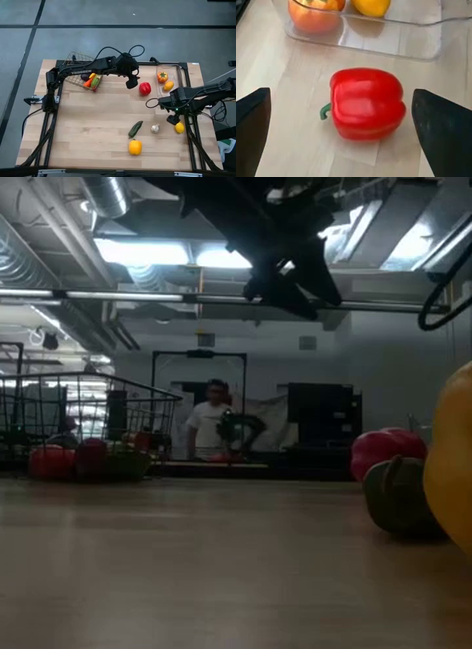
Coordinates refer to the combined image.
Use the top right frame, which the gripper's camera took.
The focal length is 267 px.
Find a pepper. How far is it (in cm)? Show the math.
Location: (367, 104)
Opposite edges: (330, 104), (404, 104)
Span in the image = 404 - 330 = 74 px
True span ≈ 7.5 cm
Distance = focal length × true span / span in the image = 267 × 7.5 / 74 = 27.1 cm
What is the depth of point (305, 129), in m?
0.321
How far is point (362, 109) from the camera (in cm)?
26.3
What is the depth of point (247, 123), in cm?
8.0
